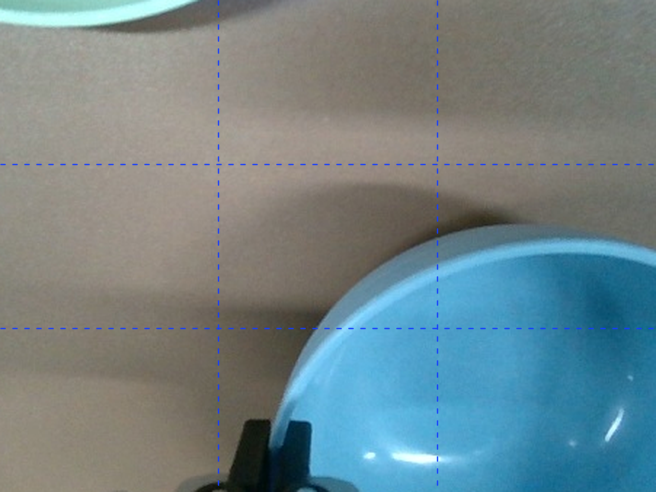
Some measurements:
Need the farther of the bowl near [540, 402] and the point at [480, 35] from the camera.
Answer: bowl near [540, 402]
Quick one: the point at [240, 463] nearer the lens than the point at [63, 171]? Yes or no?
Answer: yes
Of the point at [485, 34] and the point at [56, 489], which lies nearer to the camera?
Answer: point at [485, 34]
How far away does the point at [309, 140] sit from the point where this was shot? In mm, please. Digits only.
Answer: 171
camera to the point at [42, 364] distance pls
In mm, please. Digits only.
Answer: 205
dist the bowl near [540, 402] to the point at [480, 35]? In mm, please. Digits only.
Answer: 116
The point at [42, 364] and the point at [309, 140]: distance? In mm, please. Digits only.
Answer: 130
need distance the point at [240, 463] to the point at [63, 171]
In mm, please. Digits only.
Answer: 108
